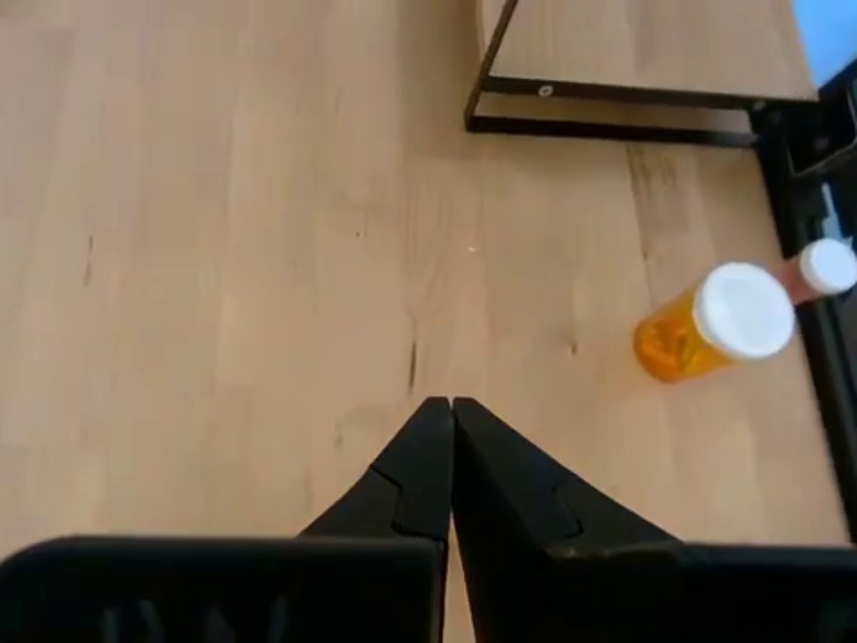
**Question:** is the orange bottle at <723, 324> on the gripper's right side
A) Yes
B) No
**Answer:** A

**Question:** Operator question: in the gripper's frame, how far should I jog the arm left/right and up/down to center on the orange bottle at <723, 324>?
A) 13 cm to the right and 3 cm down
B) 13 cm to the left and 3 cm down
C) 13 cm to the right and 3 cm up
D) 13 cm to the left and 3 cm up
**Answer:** A

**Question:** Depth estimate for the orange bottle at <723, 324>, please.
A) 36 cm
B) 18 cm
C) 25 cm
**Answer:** C

